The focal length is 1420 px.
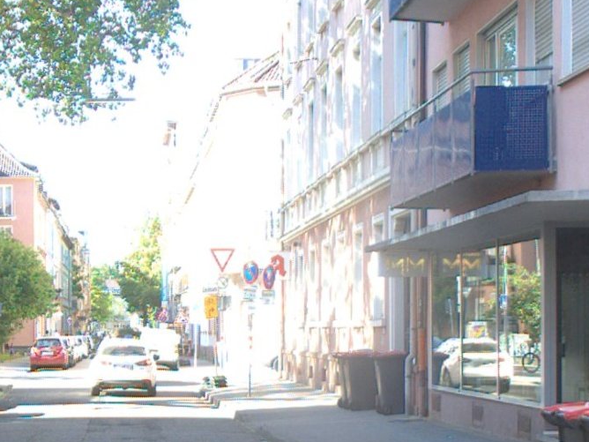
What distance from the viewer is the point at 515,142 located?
1714 centimetres

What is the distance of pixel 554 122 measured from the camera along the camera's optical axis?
17.2 m

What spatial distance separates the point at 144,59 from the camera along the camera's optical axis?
38.7m

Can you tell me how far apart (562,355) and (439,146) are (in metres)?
3.13

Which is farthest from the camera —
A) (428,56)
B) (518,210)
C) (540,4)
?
(428,56)

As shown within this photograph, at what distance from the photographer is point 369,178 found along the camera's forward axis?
30.1m

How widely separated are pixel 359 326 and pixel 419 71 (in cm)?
755

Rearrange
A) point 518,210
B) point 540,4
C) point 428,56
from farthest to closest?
point 428,56 → point 540,4 → point 518,210

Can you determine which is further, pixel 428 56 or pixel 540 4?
pixel 428 56

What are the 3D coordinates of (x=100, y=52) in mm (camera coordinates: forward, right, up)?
(34770, -4726, 3899)

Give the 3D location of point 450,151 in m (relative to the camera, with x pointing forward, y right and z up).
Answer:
(18.55, 1.97, 0.84)

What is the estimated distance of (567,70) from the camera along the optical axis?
16950 millimetres

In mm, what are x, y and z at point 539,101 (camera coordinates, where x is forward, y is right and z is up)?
(17193, 2858, 1322)

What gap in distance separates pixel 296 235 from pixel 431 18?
64.9 ft

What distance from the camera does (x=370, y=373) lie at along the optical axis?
27208mm

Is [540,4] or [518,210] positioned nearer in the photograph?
[518,210]

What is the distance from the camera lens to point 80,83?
3949 centimetres

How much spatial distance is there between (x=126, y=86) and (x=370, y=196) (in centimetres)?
1228

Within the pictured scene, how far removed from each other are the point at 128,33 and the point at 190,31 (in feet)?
10.3

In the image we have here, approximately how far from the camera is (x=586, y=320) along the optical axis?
18703mm

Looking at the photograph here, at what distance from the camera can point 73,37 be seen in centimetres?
3500

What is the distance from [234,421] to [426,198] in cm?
859

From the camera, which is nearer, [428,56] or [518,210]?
[518,210]
